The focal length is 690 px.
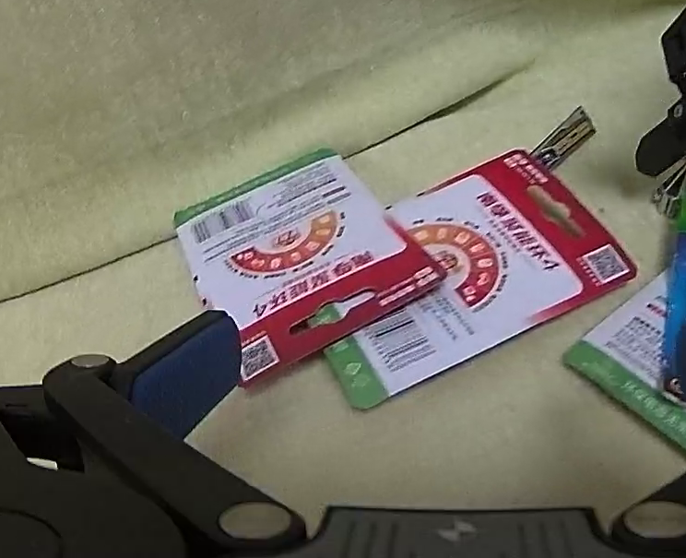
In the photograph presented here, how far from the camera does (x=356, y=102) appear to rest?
32.3 centimetres

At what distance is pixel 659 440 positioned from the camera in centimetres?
19.6

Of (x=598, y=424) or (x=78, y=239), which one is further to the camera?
(x=78, y=239)

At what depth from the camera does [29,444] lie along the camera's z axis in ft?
0.31

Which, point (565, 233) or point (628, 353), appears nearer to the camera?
point (628, 353)

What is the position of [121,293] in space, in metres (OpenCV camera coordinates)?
(-0.098, 0.009, 0.294)

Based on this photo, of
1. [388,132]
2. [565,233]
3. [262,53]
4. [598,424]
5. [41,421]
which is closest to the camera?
[41,421]

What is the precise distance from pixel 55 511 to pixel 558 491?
16.3 centimetres

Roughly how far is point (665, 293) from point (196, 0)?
21.7 cm

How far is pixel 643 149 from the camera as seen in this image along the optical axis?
0.24 m

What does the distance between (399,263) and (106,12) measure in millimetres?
153

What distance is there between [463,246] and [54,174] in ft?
0.59

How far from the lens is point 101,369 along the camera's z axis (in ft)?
0.34

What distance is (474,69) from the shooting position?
0.34 meters

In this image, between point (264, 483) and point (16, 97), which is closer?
point (264, 483)

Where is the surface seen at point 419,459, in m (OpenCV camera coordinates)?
(0.022, 0.057, 0.212)

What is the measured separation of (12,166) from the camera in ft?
0.92

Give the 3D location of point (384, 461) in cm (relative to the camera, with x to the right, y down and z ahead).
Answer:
(1.2, 5.8, 21.4)

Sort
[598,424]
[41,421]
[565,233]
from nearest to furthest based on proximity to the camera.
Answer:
[41,421] → [598,424] → [565,233]

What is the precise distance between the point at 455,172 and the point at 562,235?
0.07m

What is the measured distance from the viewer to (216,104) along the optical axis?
0.30 m

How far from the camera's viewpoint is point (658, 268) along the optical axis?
9.81 inches

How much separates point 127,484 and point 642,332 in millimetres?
192
